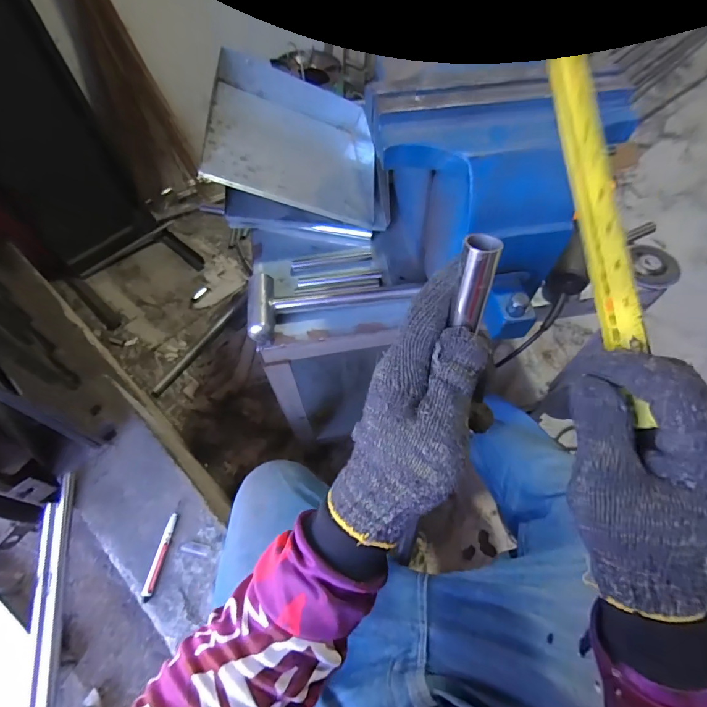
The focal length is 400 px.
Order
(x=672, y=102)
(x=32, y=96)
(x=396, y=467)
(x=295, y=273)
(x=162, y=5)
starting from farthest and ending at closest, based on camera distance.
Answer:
(x=672, y=102), (x=162, y=5), (x=32, y=96), (x=295, y=273), (x=396, y=467)

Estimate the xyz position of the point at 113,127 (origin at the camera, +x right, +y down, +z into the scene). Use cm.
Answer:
(-69.9, -65.7, 115.9)

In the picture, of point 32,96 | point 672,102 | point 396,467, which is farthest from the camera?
point 672,102

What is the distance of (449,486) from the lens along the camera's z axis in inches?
8.70

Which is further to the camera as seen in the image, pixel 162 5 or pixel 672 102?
pixel 672 102

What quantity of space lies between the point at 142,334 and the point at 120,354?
0.080 metres

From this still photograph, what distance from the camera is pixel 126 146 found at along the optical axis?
1.212 m

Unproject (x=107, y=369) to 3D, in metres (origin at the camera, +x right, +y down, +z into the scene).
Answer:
(-0.582, 0.038, 0.942)

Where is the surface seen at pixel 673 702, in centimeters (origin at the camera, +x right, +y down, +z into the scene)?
(17.2, 18.8, 21.4)

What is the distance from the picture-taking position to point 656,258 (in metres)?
0.604

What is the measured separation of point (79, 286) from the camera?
125.9cm

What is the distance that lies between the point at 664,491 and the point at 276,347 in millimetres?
445

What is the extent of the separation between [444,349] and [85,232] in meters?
1.395

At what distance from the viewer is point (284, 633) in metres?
0.237

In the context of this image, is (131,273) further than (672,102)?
No

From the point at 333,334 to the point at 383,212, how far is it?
0.230m

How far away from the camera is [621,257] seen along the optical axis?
248 millimetres

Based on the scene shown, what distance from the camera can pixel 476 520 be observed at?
89.5 cm

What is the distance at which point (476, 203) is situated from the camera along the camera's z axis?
38.0cm

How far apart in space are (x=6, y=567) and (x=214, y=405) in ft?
1.648

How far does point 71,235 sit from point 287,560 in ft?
4.449

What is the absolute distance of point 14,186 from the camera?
1.070 m

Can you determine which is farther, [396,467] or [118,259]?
[118,259]
